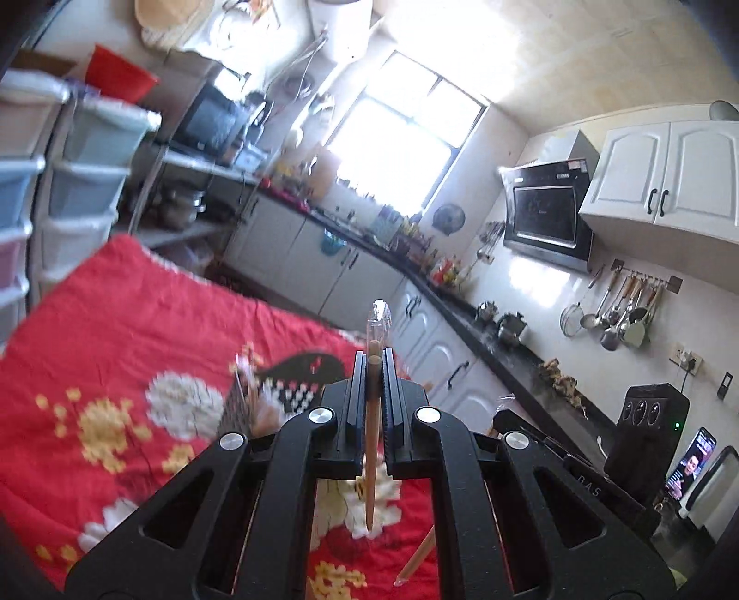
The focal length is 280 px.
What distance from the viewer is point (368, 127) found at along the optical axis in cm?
238.0

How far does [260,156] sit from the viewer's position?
1.638 metres

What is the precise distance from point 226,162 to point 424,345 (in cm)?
136.3

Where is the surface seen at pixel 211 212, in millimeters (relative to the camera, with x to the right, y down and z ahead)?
(-997, -519, 1556)

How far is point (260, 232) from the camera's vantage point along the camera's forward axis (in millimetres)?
1920

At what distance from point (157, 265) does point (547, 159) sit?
2.009m

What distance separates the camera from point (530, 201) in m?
1.580

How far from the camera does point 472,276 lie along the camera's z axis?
2.312m

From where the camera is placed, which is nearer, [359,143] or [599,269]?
[599,269]

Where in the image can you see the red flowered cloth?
[115,332]

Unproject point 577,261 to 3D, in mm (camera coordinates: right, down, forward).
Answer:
(1099, -172, 1205)

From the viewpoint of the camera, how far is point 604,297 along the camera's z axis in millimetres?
1011

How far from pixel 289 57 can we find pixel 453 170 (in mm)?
1802

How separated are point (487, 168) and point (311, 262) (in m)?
1.964

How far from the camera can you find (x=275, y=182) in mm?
2209

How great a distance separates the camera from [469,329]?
3.444ft

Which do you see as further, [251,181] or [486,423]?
[251,181]

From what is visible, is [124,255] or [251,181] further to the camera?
[251,181]
